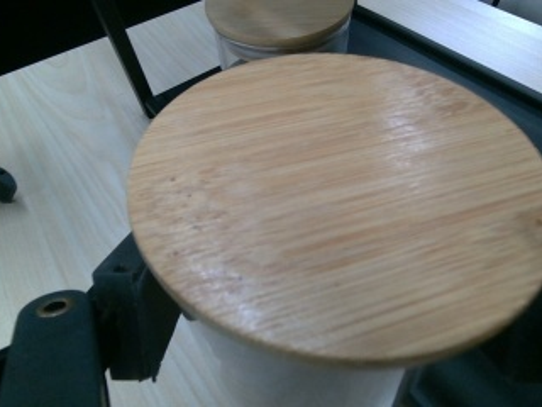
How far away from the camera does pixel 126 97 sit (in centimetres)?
27.5

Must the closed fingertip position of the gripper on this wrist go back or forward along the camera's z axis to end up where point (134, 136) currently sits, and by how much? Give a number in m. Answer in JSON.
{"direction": "forward", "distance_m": 0.137}

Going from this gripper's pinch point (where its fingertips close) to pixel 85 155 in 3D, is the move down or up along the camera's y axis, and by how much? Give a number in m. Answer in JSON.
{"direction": "up", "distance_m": 0.038}

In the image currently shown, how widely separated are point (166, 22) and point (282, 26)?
0.240m

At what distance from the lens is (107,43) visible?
326 mm

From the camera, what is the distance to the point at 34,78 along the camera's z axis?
30.1 cm

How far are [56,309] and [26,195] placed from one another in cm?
19.0

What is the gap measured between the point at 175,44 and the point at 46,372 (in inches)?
12.11

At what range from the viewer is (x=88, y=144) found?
9.77 inches

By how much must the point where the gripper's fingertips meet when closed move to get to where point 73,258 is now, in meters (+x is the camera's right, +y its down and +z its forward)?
(-0.116, 0.023, 0.085)

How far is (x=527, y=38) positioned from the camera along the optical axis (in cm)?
28.1

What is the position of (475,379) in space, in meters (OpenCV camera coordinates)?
(0.078, 0.067, 0.138)

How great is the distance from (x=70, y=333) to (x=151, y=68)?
10.69 inches

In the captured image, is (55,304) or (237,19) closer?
(55,304)

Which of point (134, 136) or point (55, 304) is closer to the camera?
point (55, 304)

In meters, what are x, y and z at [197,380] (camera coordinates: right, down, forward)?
(-0.031, 0.075, 0.156)

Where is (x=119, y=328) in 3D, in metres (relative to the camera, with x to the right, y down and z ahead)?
(-0.031, 0.025, 0.075)

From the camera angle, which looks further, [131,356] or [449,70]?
[449,70]

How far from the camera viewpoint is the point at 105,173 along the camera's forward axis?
232 mm

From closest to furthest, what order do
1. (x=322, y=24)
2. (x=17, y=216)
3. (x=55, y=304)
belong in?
(x=55, y=304) < (x=322, y=24) < (x=17, y=216)

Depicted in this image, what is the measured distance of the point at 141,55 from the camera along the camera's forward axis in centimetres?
30.8

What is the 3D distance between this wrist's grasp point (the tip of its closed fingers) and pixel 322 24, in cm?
8.0

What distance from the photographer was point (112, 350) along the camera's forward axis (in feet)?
0.244

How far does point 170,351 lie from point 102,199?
0.340 feet

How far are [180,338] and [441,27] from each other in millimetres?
305

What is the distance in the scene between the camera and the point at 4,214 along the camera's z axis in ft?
0.716

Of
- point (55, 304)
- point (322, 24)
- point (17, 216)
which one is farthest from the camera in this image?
point (17, 216)
